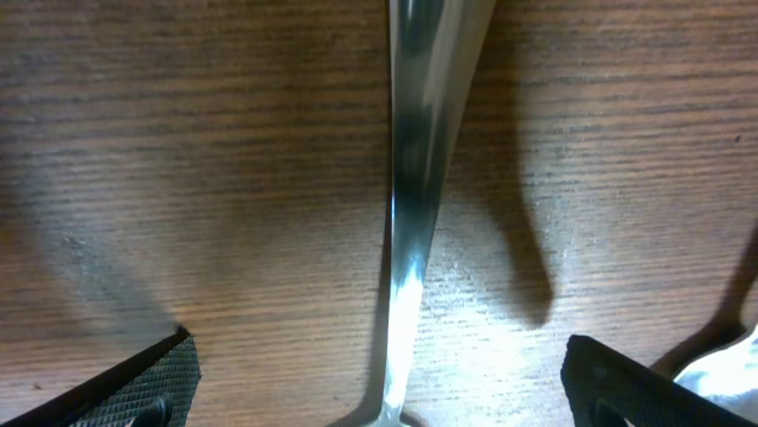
[request] What lateral correction lines the TCP up with the steel handle located at [408, 178]?
[reply] 0.7 centimeters right
[request] As seen by the hand camera, should the hand move up or down to line up on the steel handle located at [408, 178]?
1. up
2. down
[reply] 1
